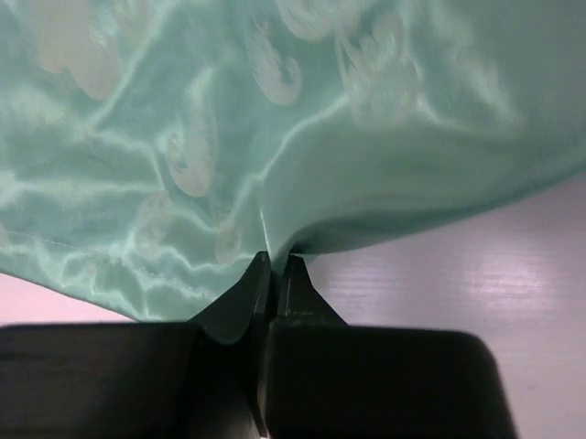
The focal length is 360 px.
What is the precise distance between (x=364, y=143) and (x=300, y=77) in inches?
1.51

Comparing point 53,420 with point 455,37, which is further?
point 455,37

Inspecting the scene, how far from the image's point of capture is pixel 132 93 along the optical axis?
0.551 ft

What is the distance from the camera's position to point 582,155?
0.136 metres

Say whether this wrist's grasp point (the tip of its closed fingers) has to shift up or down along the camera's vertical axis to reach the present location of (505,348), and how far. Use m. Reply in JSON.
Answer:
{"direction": "down", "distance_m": 0.044}

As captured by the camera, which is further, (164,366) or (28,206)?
(28,206)

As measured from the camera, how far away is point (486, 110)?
13.5 centimetres

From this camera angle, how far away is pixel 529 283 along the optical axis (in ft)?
0.519

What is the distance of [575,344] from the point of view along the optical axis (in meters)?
0.162

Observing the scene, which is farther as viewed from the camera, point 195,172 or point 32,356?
point 195,172

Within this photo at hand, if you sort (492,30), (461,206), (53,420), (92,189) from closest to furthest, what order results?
(53,420), (492,30), (461,206), (92,189)

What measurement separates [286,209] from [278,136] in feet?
0.107

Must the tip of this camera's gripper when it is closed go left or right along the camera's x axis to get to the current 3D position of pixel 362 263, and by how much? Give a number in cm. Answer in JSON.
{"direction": "right", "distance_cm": 3.9}

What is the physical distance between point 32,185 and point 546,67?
24.7 centimetres

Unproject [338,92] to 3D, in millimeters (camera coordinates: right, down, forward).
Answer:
(19, -53, 147)

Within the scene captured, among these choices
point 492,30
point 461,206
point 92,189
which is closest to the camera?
point 492,30

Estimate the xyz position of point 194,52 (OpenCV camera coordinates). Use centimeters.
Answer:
(-4.3, -7.5, 15.7)

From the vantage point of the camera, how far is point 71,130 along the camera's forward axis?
0.181 metres

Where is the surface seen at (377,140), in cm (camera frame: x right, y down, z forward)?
(3.5, -3.4, 14.7)

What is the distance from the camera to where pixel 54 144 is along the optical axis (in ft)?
0.607

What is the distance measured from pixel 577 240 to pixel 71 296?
267 millimetres

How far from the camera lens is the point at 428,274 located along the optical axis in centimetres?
16.7

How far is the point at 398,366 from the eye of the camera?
3.2 cm

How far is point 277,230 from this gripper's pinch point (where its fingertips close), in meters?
0.019

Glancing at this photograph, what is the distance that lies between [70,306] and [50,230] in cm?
5.3

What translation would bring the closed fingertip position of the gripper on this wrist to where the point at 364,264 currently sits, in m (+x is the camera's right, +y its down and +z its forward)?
(0.040, 0.003, 0.023)

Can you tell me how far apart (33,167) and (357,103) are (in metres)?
0.174
